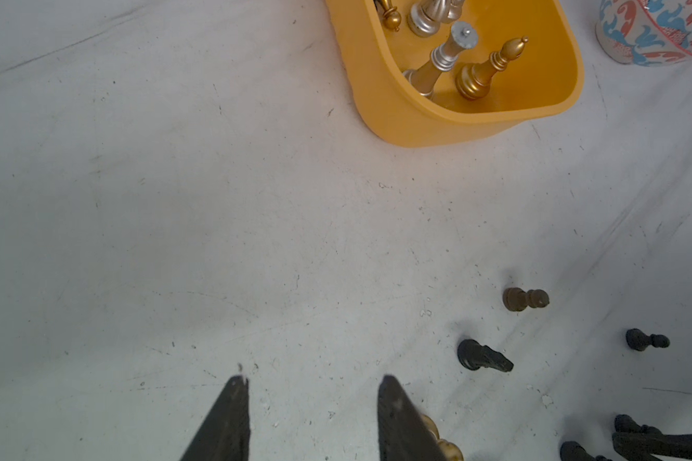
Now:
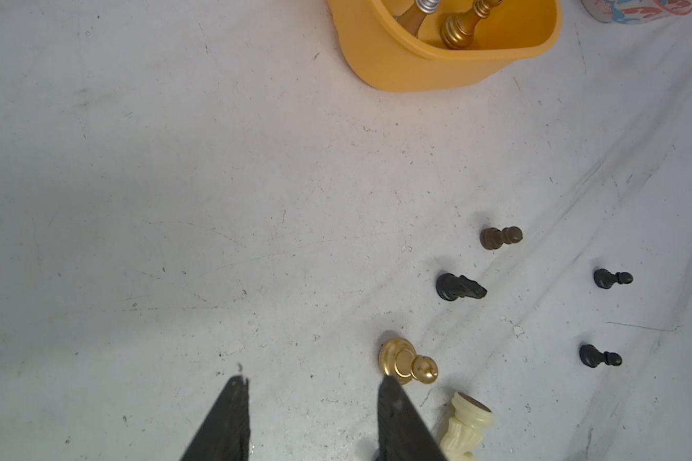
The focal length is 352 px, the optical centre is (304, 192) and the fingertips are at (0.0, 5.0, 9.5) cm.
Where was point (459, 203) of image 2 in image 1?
[480, 262]
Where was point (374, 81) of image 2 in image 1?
[388, 137]
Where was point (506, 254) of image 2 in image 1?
[531, 316]
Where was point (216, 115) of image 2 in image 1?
[228, 178]
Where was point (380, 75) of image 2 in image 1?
[395, 130]
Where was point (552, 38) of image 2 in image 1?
[572, 96]
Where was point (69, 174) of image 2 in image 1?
[80, 245]
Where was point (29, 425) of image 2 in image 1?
out of view
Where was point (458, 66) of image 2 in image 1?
[473, 126]
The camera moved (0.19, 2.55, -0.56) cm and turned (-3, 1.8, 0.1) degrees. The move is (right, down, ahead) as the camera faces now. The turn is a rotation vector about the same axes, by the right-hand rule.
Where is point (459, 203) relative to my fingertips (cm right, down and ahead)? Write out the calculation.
Same point in image 1: (480, 262)
Lens distortion: small, but non-square pixels can throw off triangulation
Depth by eye ≈ 26.5 cm
Right of the camera = (x - centre x) × depth / focal length = (459 - 304) × 26.5 / 352 = 11.7 cm
Down from the camera = (y - centre y) × depth / focal length = (203 - 192) × 26.5 / 352 = 0.8 cm
Offset = (right, down, depth) - fingertips = (11.7, 0.8, 26.5) - (0.0, 5.0, 9.5) = (11.7, -4.2, 17.0) cm
Between the fingers? no
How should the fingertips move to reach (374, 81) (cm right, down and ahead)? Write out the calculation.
Same point in image 1: (388, 137)
Lens distortion: small, but non-square pixels can throw off triangulation
Depth by eye ≈ 24.7 cm
Right of the camera ≈ 4.9 cm
Down from the camera ≈ -7.3 cm
Offset = (right, down, depth) - fingertips = (4.9, -7.3, 24.7) - (0.0, 5.0, 9.5) = (4.9, -12.3, 15.2) cm
Between the fingers? no
